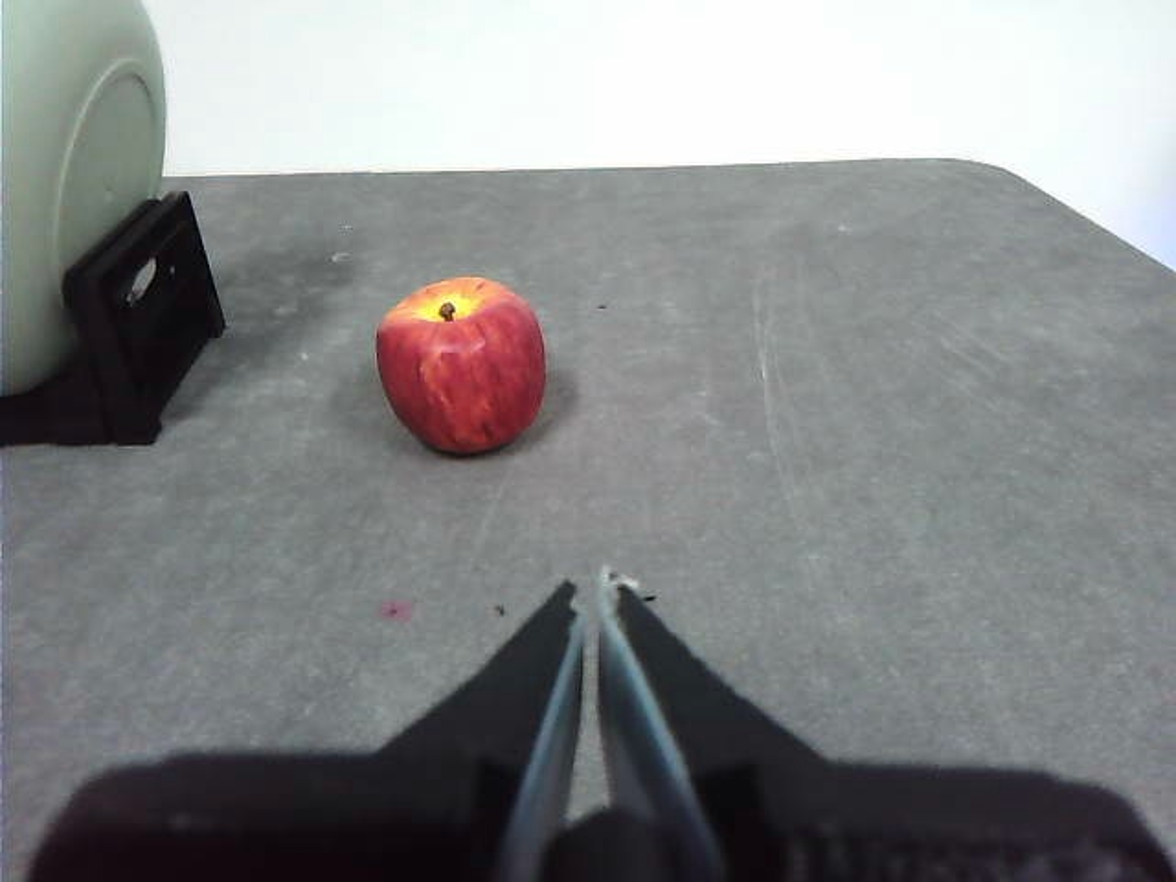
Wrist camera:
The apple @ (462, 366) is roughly 7 cm across.
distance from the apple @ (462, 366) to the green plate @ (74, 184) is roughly 17 cm
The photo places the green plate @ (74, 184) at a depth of 33 cm.
